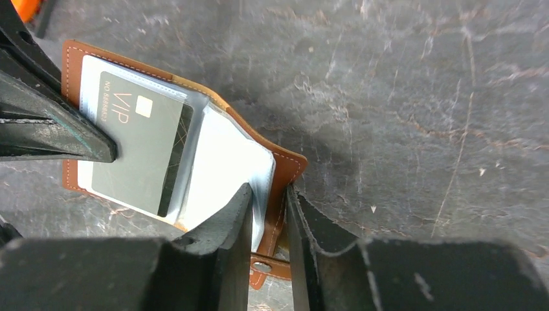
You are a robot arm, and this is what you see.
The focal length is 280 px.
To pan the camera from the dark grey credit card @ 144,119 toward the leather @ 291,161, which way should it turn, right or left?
right
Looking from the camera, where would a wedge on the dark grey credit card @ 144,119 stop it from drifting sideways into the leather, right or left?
right
